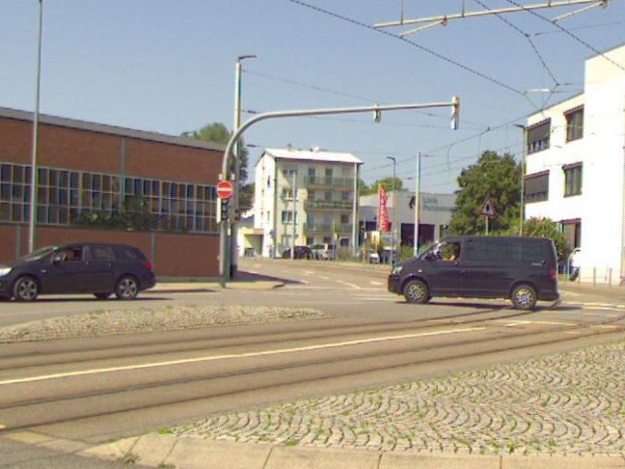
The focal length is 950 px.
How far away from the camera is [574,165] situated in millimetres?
59257

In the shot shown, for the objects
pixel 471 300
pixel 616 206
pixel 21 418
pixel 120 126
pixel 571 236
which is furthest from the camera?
pixel 571 236

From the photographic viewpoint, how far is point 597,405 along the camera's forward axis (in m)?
7.58

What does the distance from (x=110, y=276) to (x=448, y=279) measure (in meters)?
9.07

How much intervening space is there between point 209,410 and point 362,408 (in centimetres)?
125

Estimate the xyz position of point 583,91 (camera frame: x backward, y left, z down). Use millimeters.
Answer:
(-51428, -14910, -7548)

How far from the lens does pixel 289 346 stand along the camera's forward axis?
1351 cm

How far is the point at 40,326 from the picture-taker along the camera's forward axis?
14721mm

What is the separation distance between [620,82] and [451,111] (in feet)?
57.9

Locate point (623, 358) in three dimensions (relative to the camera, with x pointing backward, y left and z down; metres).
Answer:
(-11.05, -3.71, 1.42)

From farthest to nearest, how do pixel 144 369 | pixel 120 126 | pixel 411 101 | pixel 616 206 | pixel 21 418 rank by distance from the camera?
pixel 616 206 > pixel 120 126 > pixel 411 101 > pixel 144 369 > pixel 21 418

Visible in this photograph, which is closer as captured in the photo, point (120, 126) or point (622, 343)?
point (622, 343)

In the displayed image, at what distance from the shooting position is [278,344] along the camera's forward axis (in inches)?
545

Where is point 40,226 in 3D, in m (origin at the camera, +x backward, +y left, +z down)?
(-32.68, 9.10, -0.26)

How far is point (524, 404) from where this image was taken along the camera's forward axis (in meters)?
7.58

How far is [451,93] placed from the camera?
34086 mm

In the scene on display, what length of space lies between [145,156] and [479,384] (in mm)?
31486

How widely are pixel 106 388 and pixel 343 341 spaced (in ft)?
18.3

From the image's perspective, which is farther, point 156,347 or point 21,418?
point 156,347

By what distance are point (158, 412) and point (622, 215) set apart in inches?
1657

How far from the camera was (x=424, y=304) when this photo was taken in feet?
77.2

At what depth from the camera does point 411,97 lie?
3403 centimetres

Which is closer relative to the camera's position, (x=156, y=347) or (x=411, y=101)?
(x=156, y=347)
